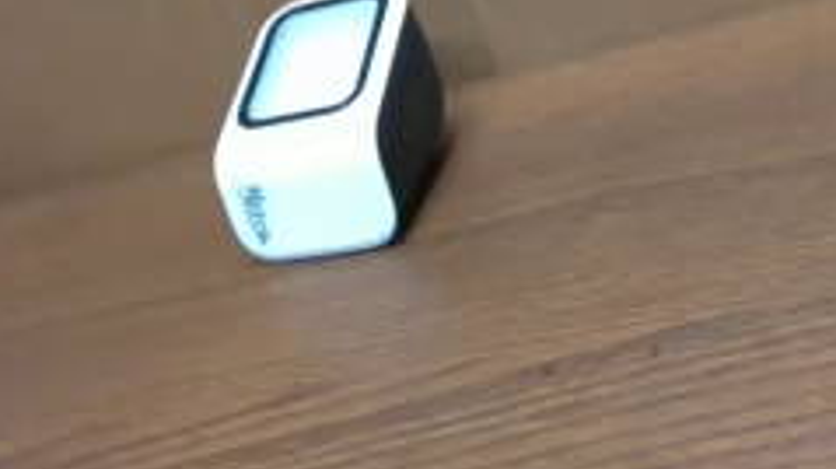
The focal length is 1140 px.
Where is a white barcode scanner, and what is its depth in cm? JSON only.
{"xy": [327, 148], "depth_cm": 51.4}
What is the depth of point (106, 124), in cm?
74.3
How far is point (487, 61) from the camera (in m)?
0.670
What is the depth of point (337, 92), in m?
0.535
